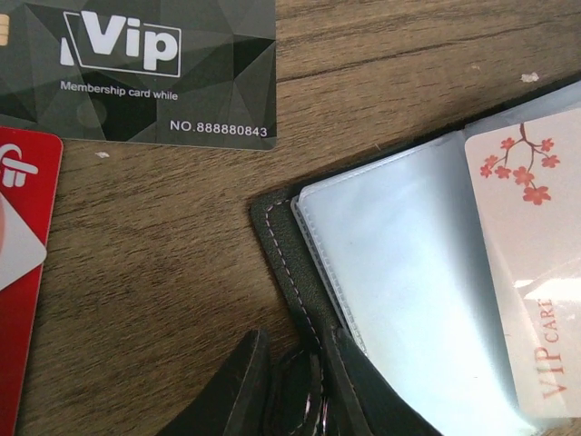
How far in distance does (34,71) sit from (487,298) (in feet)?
0.477

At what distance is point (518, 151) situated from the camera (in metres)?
0.099

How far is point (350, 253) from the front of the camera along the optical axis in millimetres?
104

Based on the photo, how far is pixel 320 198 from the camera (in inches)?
4.13

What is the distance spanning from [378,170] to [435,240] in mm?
28

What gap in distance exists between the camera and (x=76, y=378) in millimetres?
86

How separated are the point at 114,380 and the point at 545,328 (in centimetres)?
12.1

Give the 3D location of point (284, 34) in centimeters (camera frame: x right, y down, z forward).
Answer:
(-0.3, -5.8, 11.0)

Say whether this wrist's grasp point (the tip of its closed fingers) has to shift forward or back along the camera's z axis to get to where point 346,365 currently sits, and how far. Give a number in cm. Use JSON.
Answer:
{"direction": "back", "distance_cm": 2.7}

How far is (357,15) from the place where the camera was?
4.64 inches

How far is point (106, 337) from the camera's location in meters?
0.088

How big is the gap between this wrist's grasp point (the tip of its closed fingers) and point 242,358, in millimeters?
26

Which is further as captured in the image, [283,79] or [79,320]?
[283,79]

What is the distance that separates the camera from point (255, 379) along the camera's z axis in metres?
0.066

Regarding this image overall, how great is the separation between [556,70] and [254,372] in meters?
0.160

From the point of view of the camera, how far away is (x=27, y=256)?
84mm

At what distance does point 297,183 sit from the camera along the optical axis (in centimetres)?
10.6

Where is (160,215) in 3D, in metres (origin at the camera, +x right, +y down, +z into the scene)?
(-0.036, -0.001, 0.095)

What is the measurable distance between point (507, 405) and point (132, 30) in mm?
158

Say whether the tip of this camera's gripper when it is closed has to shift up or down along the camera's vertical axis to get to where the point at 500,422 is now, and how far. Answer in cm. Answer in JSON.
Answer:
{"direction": "down", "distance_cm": 2.8}

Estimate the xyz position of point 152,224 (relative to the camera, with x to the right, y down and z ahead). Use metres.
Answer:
(-0.037, 0.001, 0.094)

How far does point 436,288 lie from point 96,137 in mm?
106

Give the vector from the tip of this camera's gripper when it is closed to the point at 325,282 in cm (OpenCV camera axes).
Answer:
(0.8, -1.7, 0.8)
